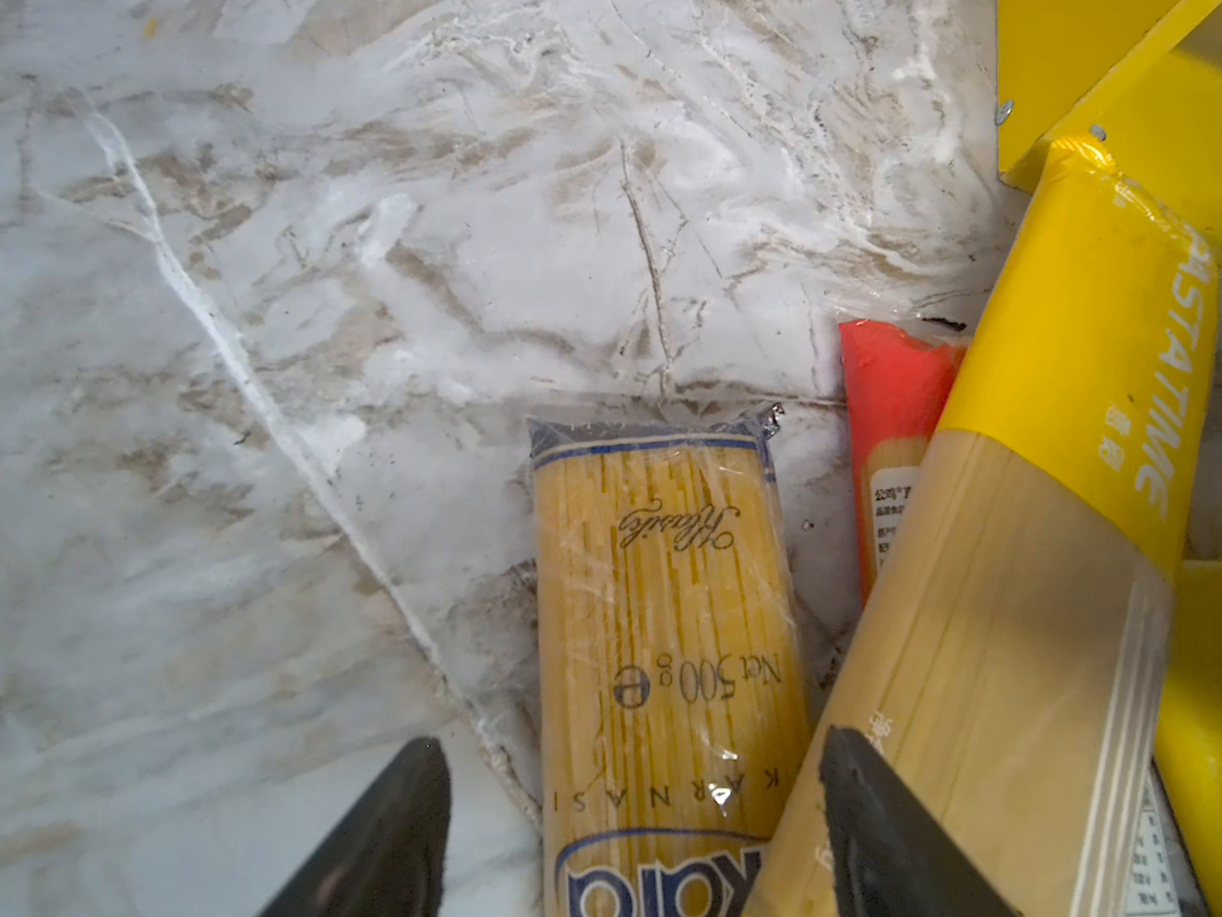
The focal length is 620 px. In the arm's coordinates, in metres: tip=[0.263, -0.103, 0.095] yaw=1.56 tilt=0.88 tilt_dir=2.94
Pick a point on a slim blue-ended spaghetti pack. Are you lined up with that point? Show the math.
Slim blue-ended spaghetti pack: pixel (667, 605)
Going straight down, the gripper lands at: (576, 750)
Gap right in the picture ≈ 0.022 m
Gap up in the picture ≈ 0.031 m
Picture right, in the arm's axes = (cos(yaw), sin(yaw)) = (cos(1.56), sin(1.56)) = (0.011, 1.000)
Picture up, in the arm's axes = (-sin(yaw), cos(yaw)) = (-1.000, 0.011)
Move = gap right · picture right + gap up · picture up = 0.022 · (0.011, 1.000) + 0.031 · (-1.000, 0.011) = (-0.031, 0.022) m
Goal = tip + move = (0.263, -0.103) + (-0.031, 0.022) = (0.232, -0.081) m
Distance to move = √((-0.031)² + 0.022²) = 0.038 m
Lined up (within 0.02 m)? 0.038 ≥ 0.02, so no
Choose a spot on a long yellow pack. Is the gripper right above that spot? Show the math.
Long yellow pack: pixel (1041, 508)
Going straight down, the gripper lands at: (576, 750)
Gap right in the picture ≈ 0.126 m
Gap up in the picture ≈ 0.056 m
Picture right, in the arm's axes = (cos(yaw), sin(yaw)) = (cos(1.56), sin(1.56)) = (0.011, 1.000)
Picture up, in the arm's axes = (-sin(yaw), cos(yaw)) = (-1.000, 0.011)
Move = gap right · picture right + gap up · picture up = 0.126 · (0.011, 1.000) + 0.056 · (-1.000, 0.011) = (-0.055, 0.127) m
Goal = tip + move = (0.263, -0.103) + (-0.055, 0.127) = (0.208, 0.024) m
Distance to move = √((-0.055)² + 0.127²) = 0.138 m
Lined up (within 0.02 m)? 0.138 ≥ 0.02, so no
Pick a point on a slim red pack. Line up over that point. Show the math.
Slim red pack: pixel (889, 392)
Going straight down, the gripper lands at: (576, 750)
Gap right in the picture ≈ 0.104 m
Gap up in the picture ≈ 0.099 m
Picture right, in the arm's axes = (cos(yaw), sin(yaw)) = (cos(1.56), sin(1.56)) = (0.011, 1.000)
Picture up, in the arm's axes = (-sin(yaw), cos(yaw)) = (-1.000, 0.011)
Move = gap right · picture right + gap up · picture up = 0.104 · (0.011, 1.000) + 0.099 · (-1.000, 0.011) = (-0.098, 0.105) m
Goal = tip + move = (0.263, -0.103) + (-0.098, 0.105) = (0.165, 0.002) m
Distance to move = √((-0.098)² + 0.105²) = 0.144 m
Lined up to begin with (within 0.02 m)? 0.144 ≥ 0.02, so no
